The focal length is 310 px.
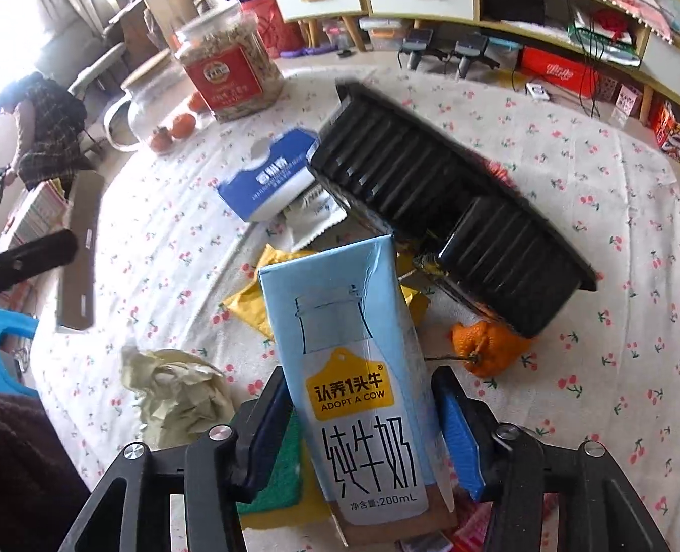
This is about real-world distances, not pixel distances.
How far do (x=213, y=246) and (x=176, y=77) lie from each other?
0.28m

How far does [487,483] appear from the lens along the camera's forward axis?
0.183ft

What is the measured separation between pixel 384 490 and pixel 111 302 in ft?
1.04

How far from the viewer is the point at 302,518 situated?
11.2cm

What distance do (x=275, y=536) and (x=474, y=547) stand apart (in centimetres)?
12.5

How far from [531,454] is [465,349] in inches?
3.93

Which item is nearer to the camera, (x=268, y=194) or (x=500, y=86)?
(x=268, y=194)

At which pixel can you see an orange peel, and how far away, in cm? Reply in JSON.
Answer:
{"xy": [487, 347], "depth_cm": 14.9}

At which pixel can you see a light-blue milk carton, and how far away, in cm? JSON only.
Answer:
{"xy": [356, 373], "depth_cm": 9.2}

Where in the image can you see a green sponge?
(275, 473)

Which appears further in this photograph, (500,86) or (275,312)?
(500,86)

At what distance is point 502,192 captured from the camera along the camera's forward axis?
3.29 inches

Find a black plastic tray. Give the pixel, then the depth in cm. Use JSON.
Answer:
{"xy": [443, 211], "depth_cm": 9.1}

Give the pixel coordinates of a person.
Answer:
(44,125)

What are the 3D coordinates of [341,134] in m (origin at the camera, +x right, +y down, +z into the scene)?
(0.000, -0.043, 0.088)

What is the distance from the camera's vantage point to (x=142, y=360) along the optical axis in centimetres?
16.0

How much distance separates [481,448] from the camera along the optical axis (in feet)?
0.21

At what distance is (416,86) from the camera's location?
0.976 ft

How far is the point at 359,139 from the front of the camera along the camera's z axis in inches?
3.41

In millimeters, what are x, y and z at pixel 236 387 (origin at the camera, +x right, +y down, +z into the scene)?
(-72, 75, 196)

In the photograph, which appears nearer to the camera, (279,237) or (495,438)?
(495,438)

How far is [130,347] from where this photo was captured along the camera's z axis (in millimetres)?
160

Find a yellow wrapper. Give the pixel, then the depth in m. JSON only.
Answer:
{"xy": [251, 303], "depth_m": 0.205}
